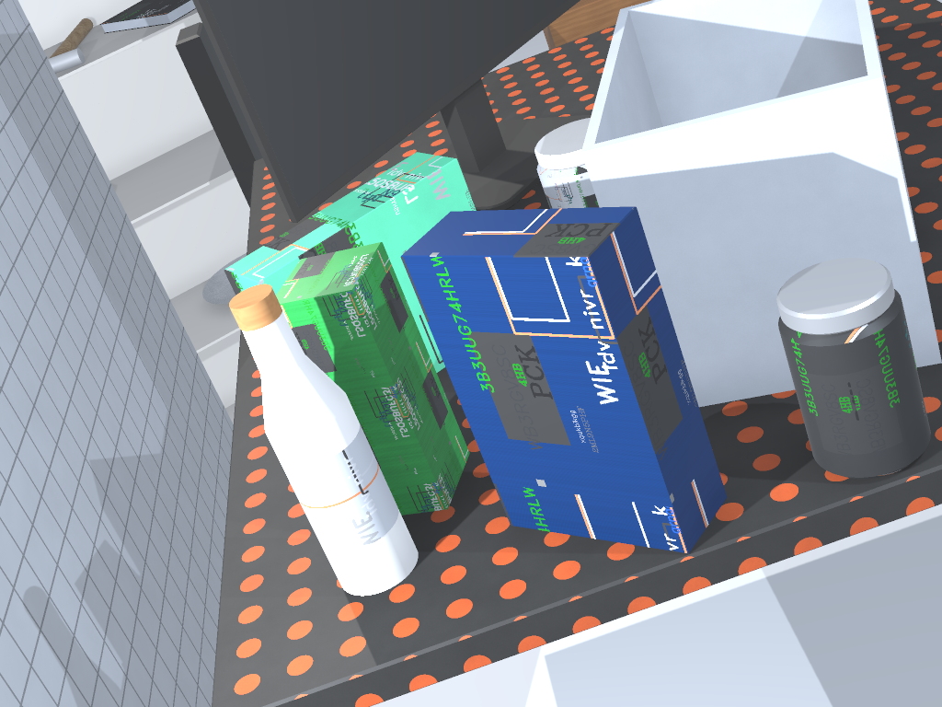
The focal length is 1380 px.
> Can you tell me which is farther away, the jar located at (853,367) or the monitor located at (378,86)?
The monitor
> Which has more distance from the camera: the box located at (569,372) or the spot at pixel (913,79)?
The spot at pixel (913,79)
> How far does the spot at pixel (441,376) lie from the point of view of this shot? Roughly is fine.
120 centimeters
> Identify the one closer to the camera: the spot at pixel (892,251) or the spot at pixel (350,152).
The spot at pixel (892,251)
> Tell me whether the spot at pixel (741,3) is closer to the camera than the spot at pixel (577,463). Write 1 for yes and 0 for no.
0
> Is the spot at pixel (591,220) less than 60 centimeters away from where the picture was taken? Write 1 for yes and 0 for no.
0
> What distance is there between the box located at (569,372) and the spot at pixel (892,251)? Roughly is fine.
25 centimeters
